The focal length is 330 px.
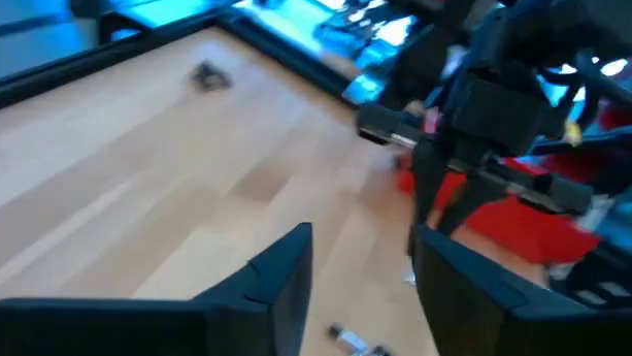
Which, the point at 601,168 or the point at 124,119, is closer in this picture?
the point at 124,119

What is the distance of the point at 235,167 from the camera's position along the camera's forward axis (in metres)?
0.422

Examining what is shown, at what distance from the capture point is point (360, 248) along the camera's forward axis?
1.354ft

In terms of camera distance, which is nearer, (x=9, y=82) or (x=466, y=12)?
(x=9, y=82)

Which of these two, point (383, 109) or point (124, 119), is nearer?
point (383, 109)

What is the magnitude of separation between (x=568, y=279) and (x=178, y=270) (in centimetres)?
68.8

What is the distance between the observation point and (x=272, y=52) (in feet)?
2.010

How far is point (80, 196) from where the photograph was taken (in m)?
0.326

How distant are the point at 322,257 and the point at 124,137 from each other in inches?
10.53

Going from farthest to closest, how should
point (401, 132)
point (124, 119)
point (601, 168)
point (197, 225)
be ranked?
point (601, 168)
point (124, 119)
point (197, 225)
point (401, 132)

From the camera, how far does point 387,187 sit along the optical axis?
19.93 inches

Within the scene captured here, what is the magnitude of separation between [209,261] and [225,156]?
14.6 centimetres

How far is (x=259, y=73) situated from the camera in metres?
0.574

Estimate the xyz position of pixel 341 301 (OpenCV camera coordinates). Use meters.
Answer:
(0.028, 0.133, 0.356)

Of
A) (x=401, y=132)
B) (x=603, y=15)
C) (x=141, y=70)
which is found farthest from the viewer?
(x=141, y=70)

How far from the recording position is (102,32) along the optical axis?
1.551 feet

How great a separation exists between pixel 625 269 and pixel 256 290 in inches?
30.16

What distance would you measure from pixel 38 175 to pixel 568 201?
0.459 metres

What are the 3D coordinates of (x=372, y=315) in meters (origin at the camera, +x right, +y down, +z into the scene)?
(0.062, 0.149, 0.359)

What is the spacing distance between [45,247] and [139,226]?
0.239 feet

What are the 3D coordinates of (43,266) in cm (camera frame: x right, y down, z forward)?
(-22.5, 7.3, 27.7)

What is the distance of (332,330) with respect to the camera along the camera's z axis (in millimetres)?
328

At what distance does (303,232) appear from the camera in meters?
0.099
